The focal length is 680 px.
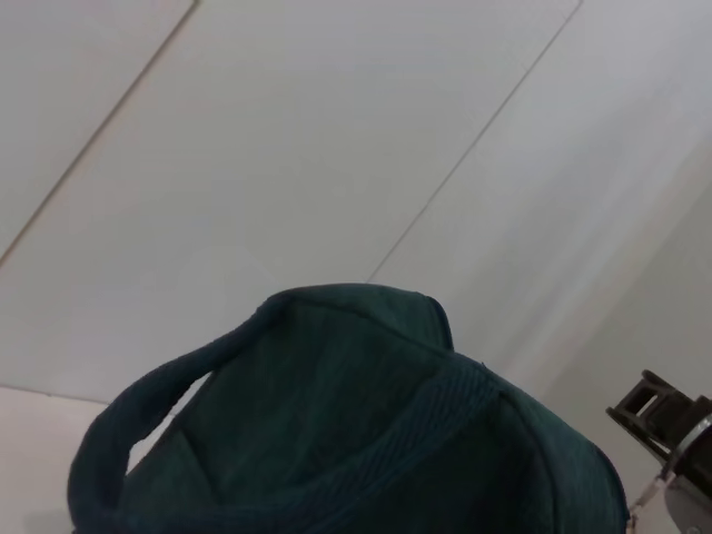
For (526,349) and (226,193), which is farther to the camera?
(526,349)

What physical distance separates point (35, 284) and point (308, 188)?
0.219 meters

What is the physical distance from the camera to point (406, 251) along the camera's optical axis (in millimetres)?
725

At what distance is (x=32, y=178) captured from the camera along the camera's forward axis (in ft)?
1.244

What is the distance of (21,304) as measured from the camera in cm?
42.1

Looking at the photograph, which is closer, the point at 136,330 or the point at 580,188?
the point at 136,330

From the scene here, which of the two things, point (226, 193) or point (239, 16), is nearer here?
point (239, 16)

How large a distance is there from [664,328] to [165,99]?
4.854 feet

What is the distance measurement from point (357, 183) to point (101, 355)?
25.2cm

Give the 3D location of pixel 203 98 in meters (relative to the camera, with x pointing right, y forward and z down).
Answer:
(-0.092, 0.428, -0.108)

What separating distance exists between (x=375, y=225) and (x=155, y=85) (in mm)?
294

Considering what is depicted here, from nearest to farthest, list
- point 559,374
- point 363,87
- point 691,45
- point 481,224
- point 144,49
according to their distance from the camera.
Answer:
point 144,49 → point 363,87 → point 481,224 → point 691,45 → point 559,374

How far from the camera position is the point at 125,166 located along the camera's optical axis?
41.6cm

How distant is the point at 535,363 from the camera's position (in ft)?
4.488

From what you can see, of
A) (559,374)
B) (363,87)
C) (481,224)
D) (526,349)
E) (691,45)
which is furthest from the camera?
(559,374)

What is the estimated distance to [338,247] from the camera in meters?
0.627

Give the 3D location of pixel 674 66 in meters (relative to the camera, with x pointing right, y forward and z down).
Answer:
(0.471, 0.990, -0.295)

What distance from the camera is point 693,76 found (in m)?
1.077

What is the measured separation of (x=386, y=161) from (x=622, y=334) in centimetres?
121.7

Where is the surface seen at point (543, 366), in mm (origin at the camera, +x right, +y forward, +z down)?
(409, 1432, 204)

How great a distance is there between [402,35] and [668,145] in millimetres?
830

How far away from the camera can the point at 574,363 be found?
1.639 m

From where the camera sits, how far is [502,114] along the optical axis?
70.6 cm
